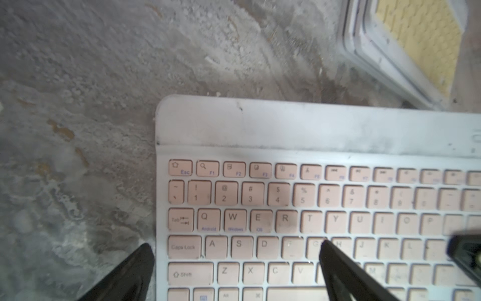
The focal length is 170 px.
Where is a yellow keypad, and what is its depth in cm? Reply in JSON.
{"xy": [416, 39], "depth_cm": 18.0}
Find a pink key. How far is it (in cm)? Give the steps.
Position in the image: (286, 218)
Edge pixels: (286, 210), (286, 233)
Span in pixels = 233 − 210 = 23 px
Actual span ≈ 1.4 cm
Distance from the camera = focal length × actual span / span in pixels = 170 × 1.4 / 23 = 10.3 cm
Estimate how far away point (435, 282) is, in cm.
12.1
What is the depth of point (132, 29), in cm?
9.2
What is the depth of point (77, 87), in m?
0.084
